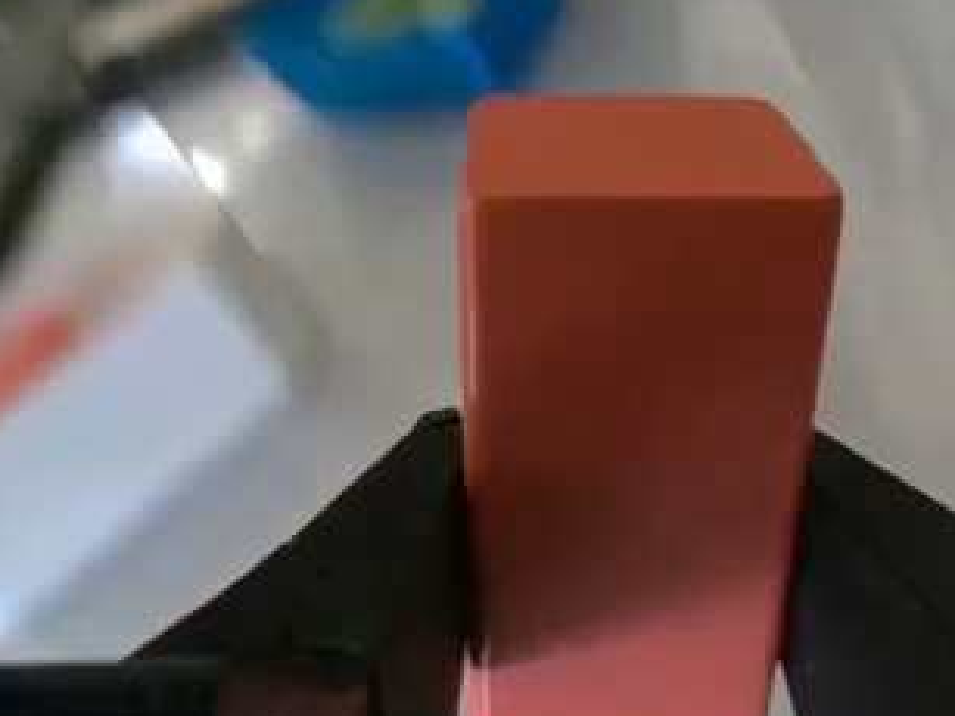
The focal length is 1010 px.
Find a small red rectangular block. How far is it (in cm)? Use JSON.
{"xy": [633, 415], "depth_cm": 8.2}
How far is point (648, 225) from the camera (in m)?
0.08
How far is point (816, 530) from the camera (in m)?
0.09
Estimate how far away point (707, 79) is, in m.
0.43
